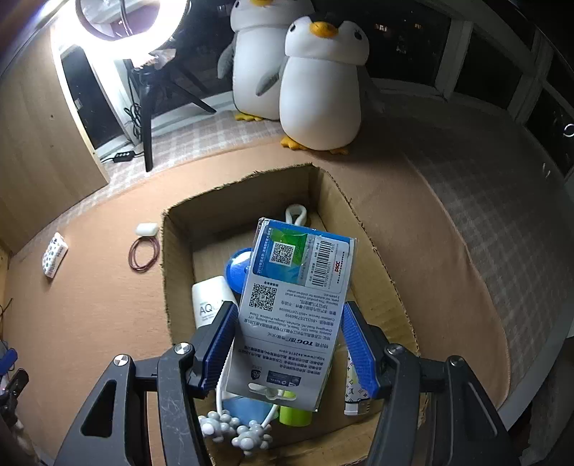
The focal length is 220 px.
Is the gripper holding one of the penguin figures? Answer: No
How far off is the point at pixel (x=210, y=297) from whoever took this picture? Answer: 19.3 centimetres
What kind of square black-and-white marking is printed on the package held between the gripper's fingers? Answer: A QR code
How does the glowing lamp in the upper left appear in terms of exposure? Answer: Overexposed, bright white
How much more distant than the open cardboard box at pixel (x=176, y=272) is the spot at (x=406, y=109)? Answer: 20.8 centimetres
